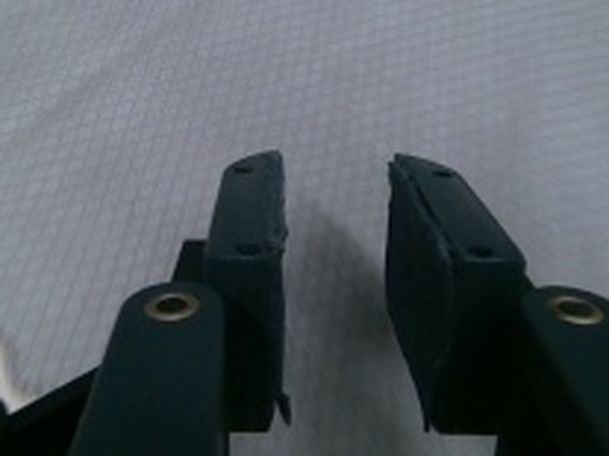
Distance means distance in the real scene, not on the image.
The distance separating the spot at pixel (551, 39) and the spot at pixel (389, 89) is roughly 0.039 m.
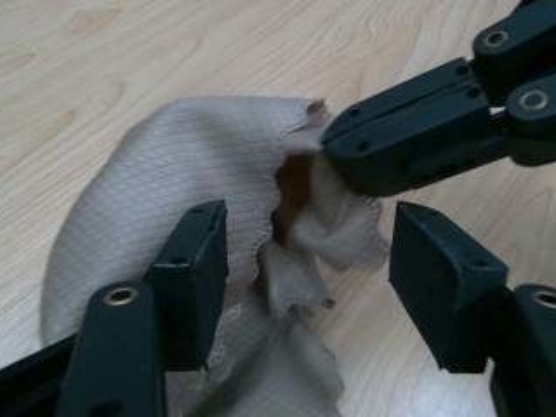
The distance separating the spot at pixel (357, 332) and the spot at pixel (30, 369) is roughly 0.127 m.
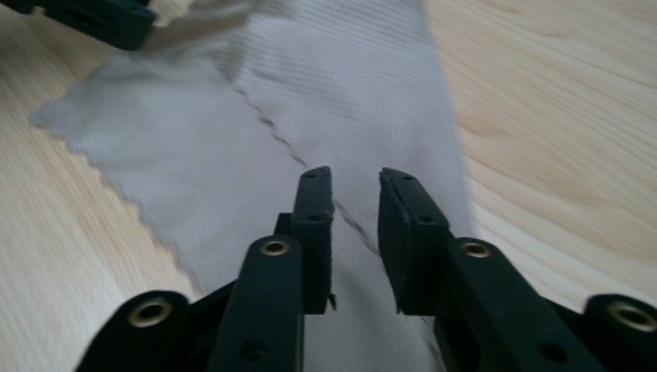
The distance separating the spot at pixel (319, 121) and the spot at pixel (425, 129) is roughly 0.053 m.
